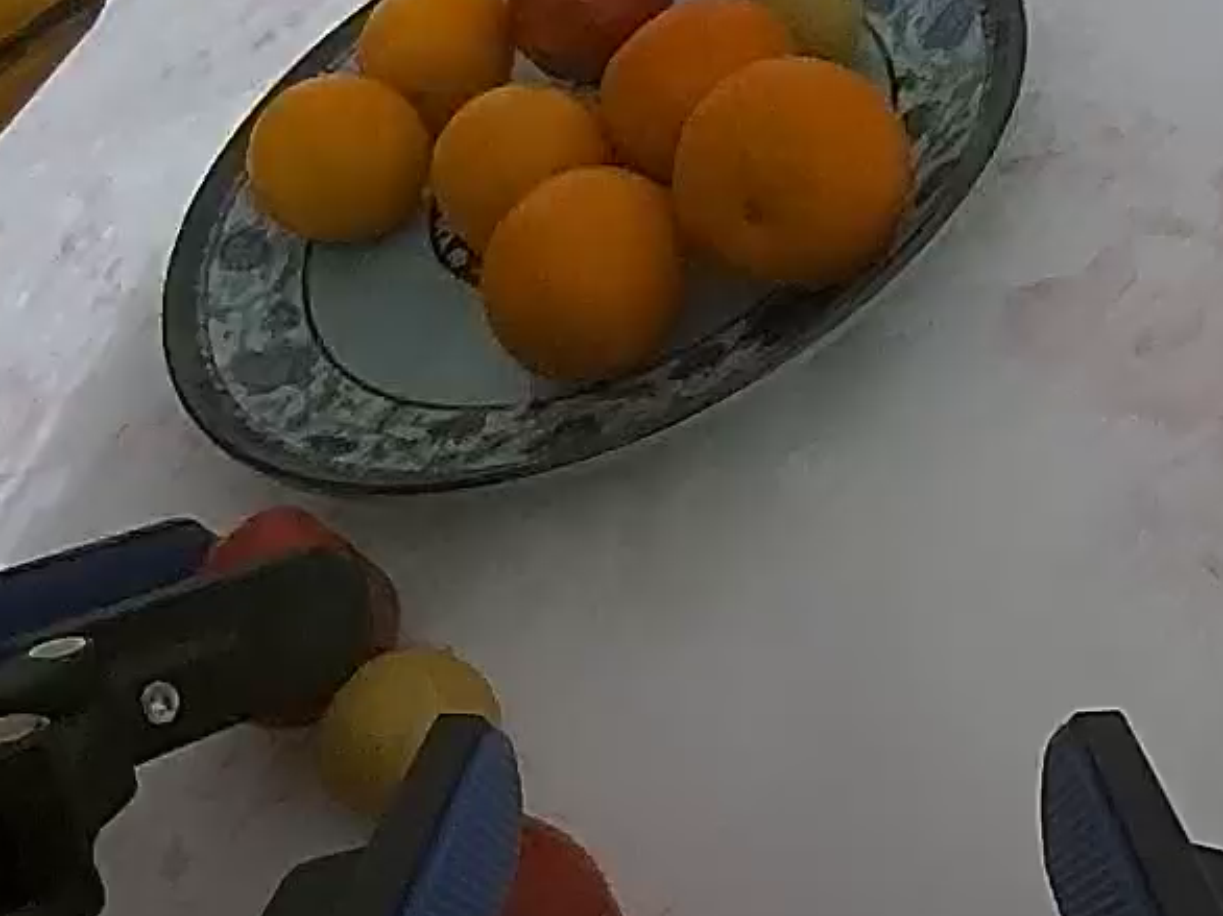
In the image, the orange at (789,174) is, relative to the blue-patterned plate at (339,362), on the right.
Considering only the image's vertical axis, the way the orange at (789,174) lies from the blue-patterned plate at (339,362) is up.
